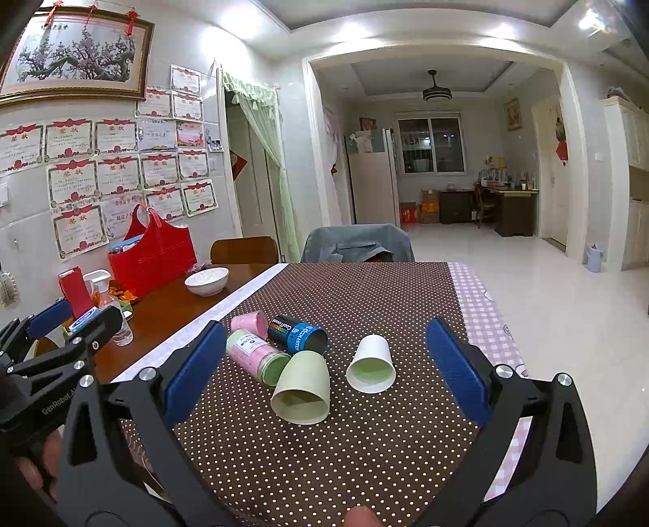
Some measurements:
Camera distance of pixel (296, 416)?
Answer: 0.300 m
Q: distance between pixel (321, 120) and pixel (109, 275)?
Answer: 2.439 m
Can you measure pixel (311, 62) to pixel (296, 416)?
Answer: 2.889 m
Give me the depth of pixel (109, 275).
Answer: 0.788 m
Tell me how far into the scene pixel (321, 120) sits, measured from the camera.
Answer: 2.447 m
Depth to pixel (439, 128), please.
Answer: 4.161 m
In terms of distance to the camera, which is greater: pixel (424, 381) or pixel (170, 120)?
Answer: Pixel (170, 120)
